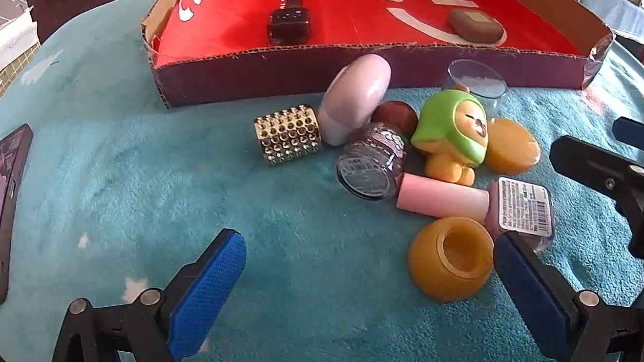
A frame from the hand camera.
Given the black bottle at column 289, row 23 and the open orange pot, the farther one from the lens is the black bottle.
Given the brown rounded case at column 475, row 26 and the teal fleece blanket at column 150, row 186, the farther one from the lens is the brown rounded case.
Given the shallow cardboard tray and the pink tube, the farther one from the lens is the shallow cardboard tray.
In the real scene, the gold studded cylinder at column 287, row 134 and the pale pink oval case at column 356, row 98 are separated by 0.037 m, point to point.
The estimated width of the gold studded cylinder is 0.030 m.
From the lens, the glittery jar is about 0.128 m away.
